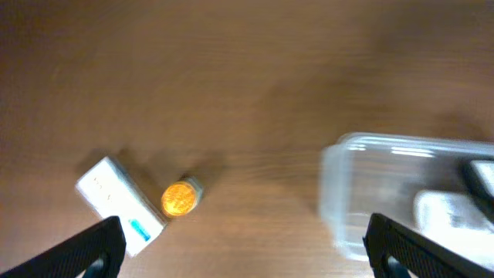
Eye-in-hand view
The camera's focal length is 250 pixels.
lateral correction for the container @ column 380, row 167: Right
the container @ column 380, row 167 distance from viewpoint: 362 millimeters
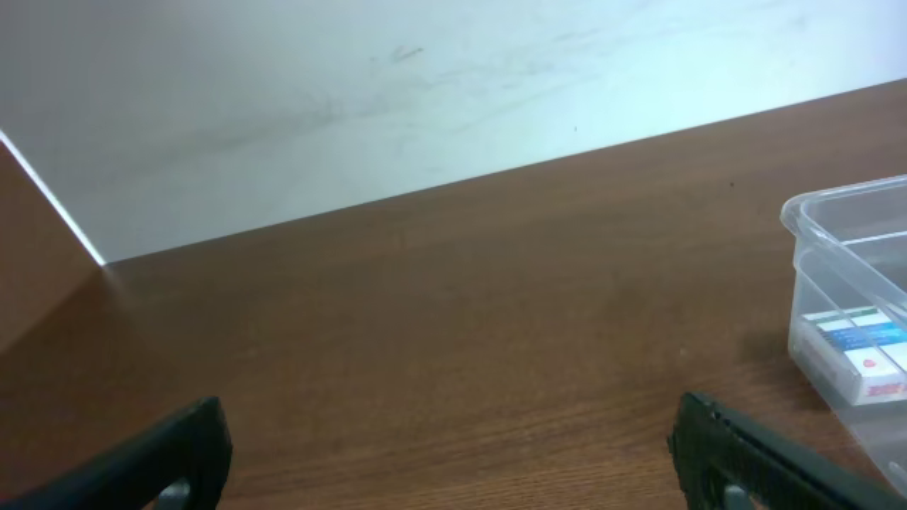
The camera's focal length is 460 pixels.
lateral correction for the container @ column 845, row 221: Right
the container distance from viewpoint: 239 millimeters
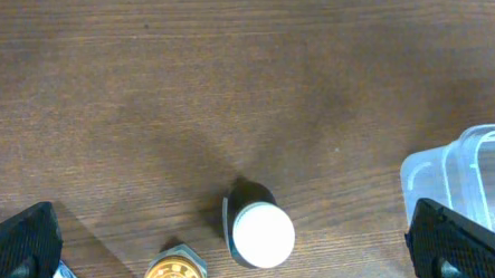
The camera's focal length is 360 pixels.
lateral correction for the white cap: Right
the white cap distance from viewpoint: 180 millimeters
